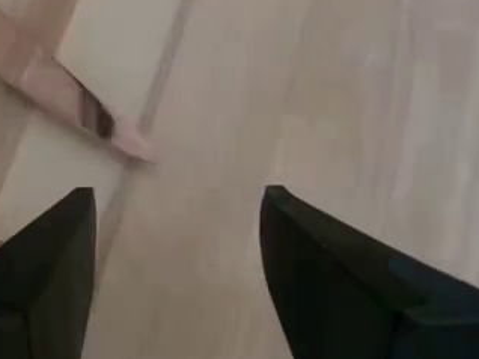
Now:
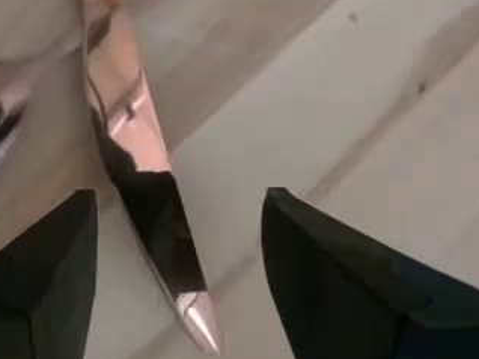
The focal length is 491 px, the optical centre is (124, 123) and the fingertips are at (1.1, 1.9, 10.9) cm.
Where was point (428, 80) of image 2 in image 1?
out of view
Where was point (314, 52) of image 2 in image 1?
out of view
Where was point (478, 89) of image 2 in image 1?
out of view
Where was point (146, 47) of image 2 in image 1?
[1, 3]
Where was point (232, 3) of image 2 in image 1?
out of view
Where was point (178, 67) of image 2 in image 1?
[30, 4]
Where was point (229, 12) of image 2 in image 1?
out of view
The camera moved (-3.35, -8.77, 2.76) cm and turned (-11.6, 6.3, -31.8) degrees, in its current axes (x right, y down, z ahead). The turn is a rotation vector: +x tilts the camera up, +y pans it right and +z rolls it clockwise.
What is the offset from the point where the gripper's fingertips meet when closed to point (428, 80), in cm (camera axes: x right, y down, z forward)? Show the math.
Match in image 1: out of view, so can't triangulate
Depth by eye ≈ 17.0 cm
Right of the camera ≈ 10.7 cm
Down from the camera ≈ -1.5 cm
Offset = (right, down, depth) - fingertips = (10.7, -1.5, 17.0) - (1.1, 1.9, 10.9) = (9.6, -3.4, 6.1) cm
Between the fingers? no
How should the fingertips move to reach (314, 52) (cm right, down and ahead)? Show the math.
Match in image 1: out of view, so can't triangulate
Depth by eye ≈ 16.3 cm
Right of the camera = (x - centre x) · depth / focal length = (314 - 124) · 16.3 / 491 = 6.3 cm
Down from the camera = (y - centre y) · depth / focal length = (52 - 123) · 16.3 / 491 = -2.4 cm
Offset = (right, down, depth) - fingertips = (6.3, -2.4, 16.3) - (1.1, 1.9, 10.9) = (5.2, -4.3, 5.4) cm
Between the fingers? no
